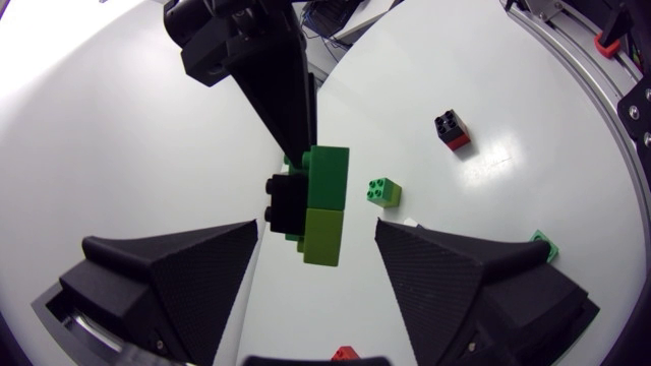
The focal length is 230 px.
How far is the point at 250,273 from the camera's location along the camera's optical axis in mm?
689

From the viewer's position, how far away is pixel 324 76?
3.161ft

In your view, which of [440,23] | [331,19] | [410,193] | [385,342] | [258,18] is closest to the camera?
[258,18]

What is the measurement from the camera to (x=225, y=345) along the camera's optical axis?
0.524 meters

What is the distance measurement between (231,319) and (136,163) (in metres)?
0.599

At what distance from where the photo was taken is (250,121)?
954 mm

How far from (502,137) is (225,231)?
0.293m

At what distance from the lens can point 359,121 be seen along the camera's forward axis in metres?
0.536

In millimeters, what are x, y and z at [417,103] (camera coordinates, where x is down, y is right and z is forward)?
(-112, 185, 376)

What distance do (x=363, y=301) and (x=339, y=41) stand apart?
1370 millimetres

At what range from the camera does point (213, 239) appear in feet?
0.215

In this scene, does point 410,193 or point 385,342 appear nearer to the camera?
point 385,342

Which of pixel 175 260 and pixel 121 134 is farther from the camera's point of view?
pixel 121 134

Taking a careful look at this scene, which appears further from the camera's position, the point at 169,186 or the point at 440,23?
the point at 169,186

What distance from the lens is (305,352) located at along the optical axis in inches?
12.37

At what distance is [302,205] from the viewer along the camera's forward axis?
0.388 ft

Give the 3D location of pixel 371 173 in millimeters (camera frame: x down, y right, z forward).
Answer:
(14, 104, 411)

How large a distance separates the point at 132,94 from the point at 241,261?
3.113 feet

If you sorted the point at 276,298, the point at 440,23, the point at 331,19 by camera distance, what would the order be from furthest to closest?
the point at 331,19 > the point at 276,298 > the point at 440,23

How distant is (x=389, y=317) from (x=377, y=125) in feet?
1.170

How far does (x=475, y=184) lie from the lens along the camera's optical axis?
8.76 inches

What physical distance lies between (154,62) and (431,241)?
112.9cm

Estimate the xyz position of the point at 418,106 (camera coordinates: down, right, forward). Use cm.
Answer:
(-10.5, 18.4, 37.0)
